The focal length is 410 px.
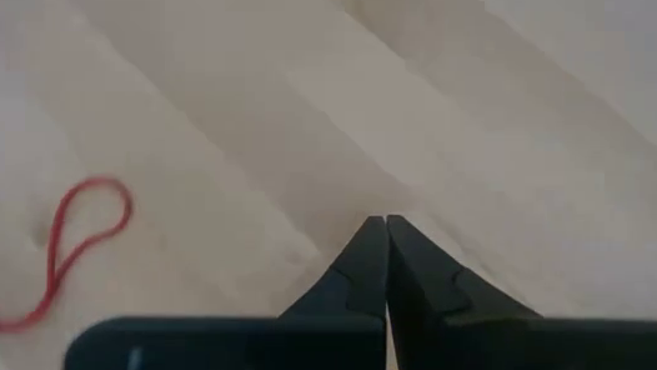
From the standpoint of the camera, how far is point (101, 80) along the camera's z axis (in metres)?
0.21

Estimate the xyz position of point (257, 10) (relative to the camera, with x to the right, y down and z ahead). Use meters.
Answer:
(-0.036, -0.089, 0.206)

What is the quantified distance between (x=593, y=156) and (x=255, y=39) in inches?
6.76

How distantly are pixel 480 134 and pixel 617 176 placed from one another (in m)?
0.06

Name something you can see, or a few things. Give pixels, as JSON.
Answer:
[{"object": "red band", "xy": [64, 251]}]

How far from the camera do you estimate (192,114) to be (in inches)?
7.96

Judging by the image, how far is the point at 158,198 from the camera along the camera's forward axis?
0.20 m

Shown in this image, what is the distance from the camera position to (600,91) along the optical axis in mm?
184

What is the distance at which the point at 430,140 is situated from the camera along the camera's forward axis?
0.19 m

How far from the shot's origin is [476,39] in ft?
0.63

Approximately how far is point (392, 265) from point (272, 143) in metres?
0.12

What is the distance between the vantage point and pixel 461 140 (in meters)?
0.19

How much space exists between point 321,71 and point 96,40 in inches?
4.71

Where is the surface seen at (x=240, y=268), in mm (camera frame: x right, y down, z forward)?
(-41, 38, 191)

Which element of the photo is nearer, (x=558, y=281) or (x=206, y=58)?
(x=558, y=281)

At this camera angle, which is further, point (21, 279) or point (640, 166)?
point (21, 279)

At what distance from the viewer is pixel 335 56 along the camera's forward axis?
199 millimetres
